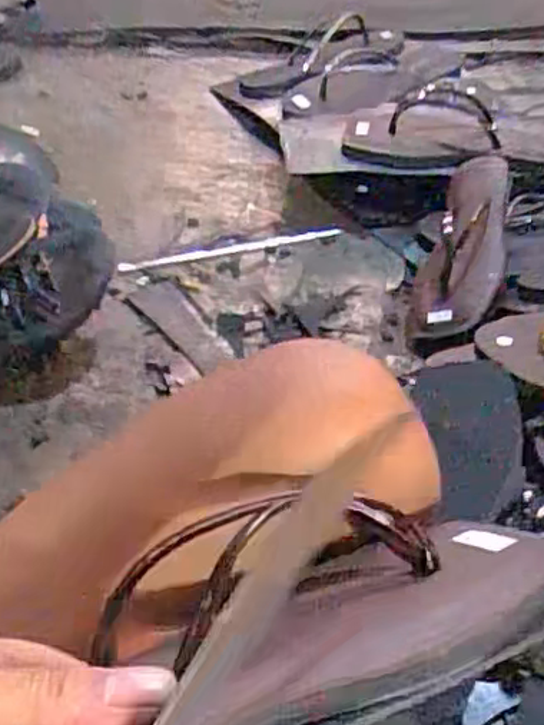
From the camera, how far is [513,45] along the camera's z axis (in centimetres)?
123.8

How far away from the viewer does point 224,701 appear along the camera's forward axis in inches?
8.92

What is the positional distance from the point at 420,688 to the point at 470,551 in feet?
0.23

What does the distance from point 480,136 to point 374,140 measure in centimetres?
12.3

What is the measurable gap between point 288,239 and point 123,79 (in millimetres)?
486

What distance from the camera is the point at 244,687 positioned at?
0.23 meters

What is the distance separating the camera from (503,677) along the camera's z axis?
0.51m

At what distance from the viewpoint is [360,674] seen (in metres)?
0.24

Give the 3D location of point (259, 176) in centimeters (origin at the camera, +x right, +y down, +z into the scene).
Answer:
(-1.1, -20.8, 96.8)

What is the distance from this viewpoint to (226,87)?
110.1cm

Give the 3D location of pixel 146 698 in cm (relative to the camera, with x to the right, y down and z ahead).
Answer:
(-3.4, 9.1, 22.0)

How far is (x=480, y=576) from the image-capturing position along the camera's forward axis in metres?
0.28

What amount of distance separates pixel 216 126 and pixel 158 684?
2.943 feet

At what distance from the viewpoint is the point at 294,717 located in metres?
0.23

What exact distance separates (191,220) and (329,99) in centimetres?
25.7

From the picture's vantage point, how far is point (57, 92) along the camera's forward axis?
114.0 centimetres

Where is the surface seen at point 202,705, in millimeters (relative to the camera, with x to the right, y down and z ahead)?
(-19, 96, 223)
